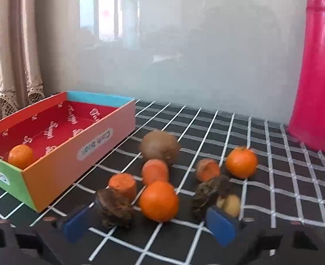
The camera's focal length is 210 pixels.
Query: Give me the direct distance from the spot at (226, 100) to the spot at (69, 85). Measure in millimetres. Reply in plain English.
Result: The distance separating the spot at (226, 100) and the spot at (69, 85) is roughly 497 millimetres.
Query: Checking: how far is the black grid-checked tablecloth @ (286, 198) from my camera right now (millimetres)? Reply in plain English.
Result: The camera is separated from the black grid-checked tablecloth @ (286, 198) by 232 millimetres.
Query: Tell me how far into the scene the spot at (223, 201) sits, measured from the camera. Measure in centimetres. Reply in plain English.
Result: Looking through the camera, the spot at (223, 201) is about 18.9 centimetres away.
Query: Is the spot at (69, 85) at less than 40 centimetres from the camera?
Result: No
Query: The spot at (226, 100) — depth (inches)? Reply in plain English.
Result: Looking through the camera, the spot at (226, 100) is about 20.2 inches away.
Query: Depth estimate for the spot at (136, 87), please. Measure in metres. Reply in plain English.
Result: The z-distance from the camera to the spot at (136, 87) is 0.589 metres.
